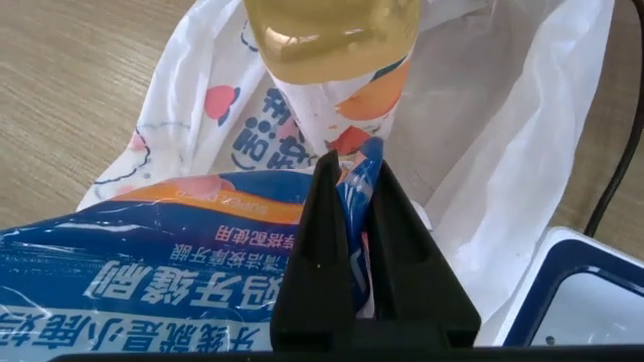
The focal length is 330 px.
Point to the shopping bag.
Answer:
(504, 151)

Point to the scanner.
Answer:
[583, 301]

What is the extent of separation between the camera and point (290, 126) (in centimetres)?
23.7

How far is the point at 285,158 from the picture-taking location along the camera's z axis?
0.766 feet

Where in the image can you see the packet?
[151, 262]

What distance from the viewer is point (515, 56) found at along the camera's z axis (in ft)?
0.72

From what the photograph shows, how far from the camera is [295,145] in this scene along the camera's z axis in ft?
0.77

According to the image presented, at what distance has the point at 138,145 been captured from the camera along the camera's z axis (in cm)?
23.1
